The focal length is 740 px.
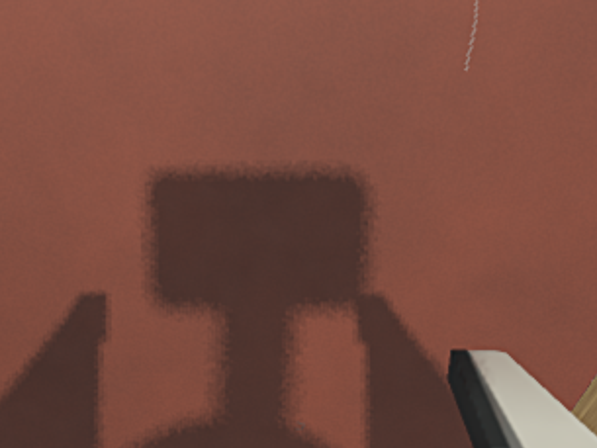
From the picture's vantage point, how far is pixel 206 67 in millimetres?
154

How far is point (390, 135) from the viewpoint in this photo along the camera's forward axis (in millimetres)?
164

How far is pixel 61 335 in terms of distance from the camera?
0.589 ft

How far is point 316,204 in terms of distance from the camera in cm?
17.0

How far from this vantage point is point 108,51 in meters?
0.150

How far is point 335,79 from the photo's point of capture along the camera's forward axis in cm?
15.8

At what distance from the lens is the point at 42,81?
15.2 cm

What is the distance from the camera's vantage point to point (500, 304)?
186 millimetres
